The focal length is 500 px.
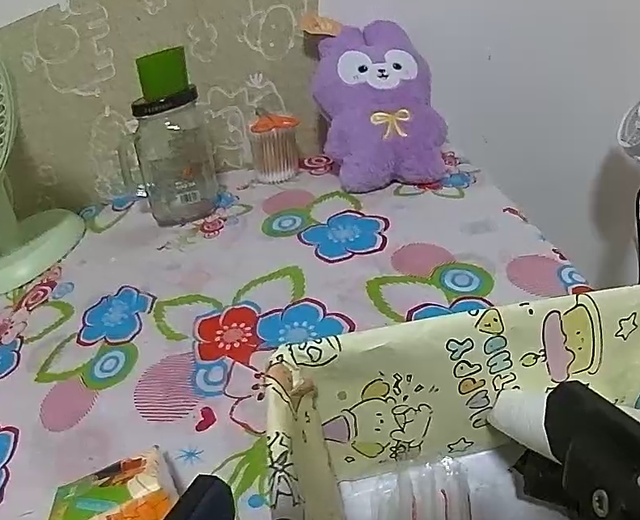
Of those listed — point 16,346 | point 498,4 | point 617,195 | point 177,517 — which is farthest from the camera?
point 617,195

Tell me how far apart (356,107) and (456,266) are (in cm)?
22.6

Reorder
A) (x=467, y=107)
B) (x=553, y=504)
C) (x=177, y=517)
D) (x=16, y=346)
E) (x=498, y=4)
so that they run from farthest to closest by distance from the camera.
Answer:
(x=467, y=107), (x=498, y=4), (x=16, y=346), (x=553, y=504), (x=177, y=517)

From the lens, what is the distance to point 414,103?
52.5 cm

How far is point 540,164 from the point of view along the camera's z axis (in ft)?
2.338

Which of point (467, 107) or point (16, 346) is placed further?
point (467, 107)

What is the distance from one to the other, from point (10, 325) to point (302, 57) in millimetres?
450

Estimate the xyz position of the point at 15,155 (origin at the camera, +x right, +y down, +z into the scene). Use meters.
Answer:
(-0.428, -0.159, 0.590)

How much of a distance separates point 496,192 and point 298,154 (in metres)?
0.270

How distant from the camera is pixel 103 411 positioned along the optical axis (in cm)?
31.0

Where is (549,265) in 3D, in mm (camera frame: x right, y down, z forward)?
(189, 1, 383)

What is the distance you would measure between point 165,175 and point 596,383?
0.440 meters

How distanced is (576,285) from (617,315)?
6.94 inches

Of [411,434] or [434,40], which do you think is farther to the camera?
[434,40]

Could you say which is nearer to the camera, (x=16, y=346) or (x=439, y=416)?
(x=439, y=416)

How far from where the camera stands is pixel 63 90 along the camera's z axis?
56.5 cm

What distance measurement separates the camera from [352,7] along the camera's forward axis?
1.881ft

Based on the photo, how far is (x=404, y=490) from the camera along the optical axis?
208 mm

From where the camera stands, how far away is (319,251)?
0.440 meters

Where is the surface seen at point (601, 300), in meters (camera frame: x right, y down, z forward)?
(0.120, 0.015, 0.190)

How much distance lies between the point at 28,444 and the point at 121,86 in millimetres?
450

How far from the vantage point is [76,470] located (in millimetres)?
269

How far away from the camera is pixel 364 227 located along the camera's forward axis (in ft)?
1.537
